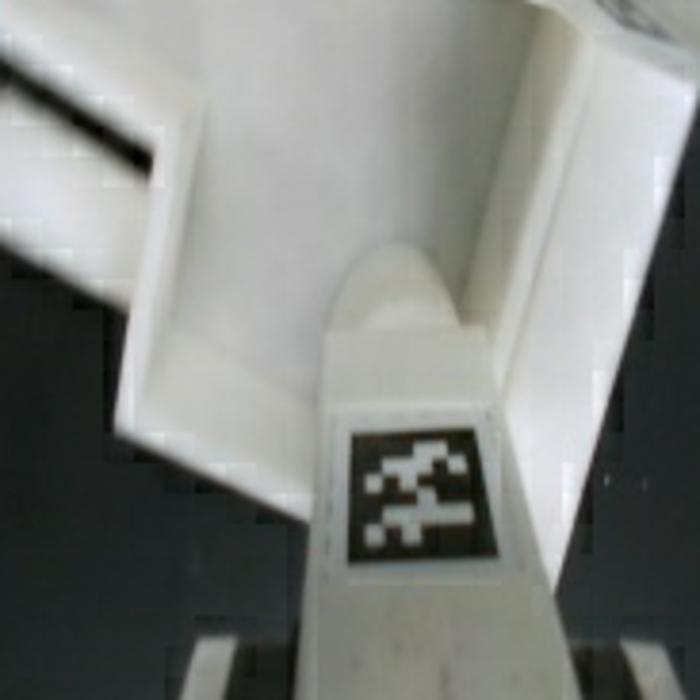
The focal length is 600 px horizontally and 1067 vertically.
I need to know which is nearer the camera, the point at (x=656, y=617) or the point at (x=147, y=158).
Should be the point at (x=147, y=158).

Give me the range from the camera to the point at (x=9, y=212). No need to be exact.
Somewhere near 12 cm.

Next, the distance between the point at (x=43, y=36) and the point at (x=147, y=158). No need to be exact.
Approximately 3 cm.

I want to know how far the point at (x=21, y=66) is from the point at (x=235, y=200). No need to be exact.
5 cm or so.

